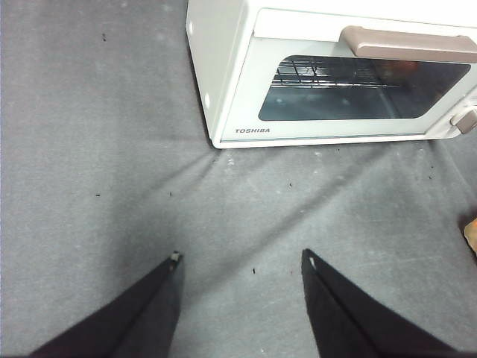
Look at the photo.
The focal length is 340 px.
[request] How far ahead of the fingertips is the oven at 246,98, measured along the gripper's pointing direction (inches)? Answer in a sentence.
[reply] In the pointing direction, the distance still to close between the jaws and the oven at 246,98 is 8.9 inches.
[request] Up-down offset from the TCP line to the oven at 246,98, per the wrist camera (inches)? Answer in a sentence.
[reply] The end-effector-frame vertical offset from the gripper line to the oven at 246,98 comes out to 1.2 inches up.
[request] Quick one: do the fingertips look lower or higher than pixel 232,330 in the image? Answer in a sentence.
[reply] The fingertips are higher in the image.
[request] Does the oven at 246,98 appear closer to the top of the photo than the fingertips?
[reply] Yes.
